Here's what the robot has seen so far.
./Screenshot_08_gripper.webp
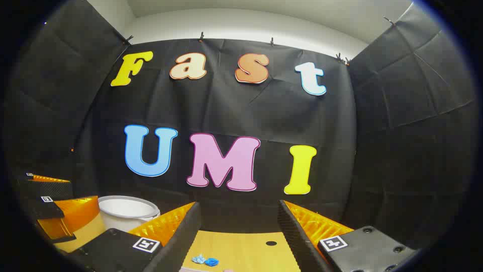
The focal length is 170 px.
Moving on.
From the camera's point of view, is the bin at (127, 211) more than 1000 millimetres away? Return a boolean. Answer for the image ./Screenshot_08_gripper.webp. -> False
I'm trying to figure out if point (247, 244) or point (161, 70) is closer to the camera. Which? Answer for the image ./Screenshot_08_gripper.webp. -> Point (247, 244)
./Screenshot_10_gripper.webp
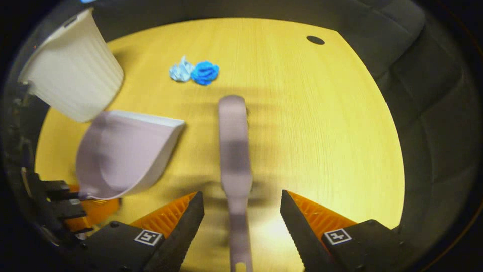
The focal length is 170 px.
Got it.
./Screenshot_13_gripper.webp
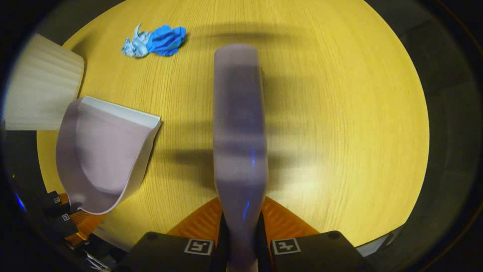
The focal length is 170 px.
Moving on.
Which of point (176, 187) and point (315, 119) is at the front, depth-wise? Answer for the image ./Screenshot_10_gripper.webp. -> Point (176, 187)
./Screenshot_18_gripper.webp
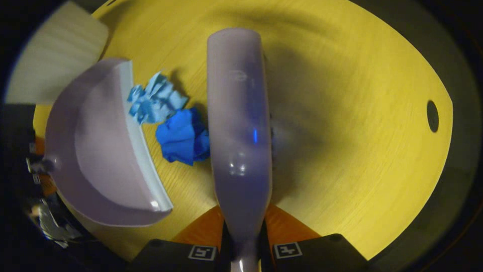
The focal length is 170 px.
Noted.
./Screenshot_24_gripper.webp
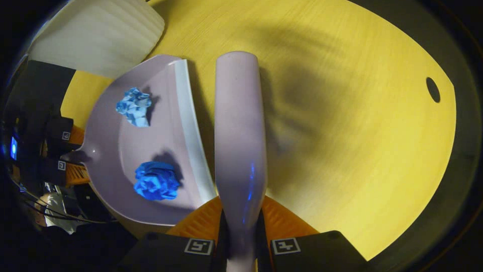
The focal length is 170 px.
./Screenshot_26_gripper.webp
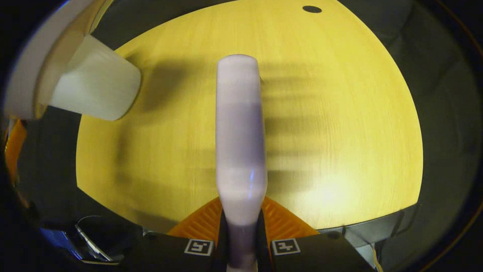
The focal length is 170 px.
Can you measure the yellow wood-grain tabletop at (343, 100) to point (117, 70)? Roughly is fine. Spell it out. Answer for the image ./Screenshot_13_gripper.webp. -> Two hundred eighty-five millimetres
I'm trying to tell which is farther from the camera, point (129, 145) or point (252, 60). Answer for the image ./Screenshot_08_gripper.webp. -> Point (252, 60)
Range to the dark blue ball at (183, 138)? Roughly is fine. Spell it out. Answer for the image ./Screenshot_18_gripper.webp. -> One hundred twenty-four millimetres
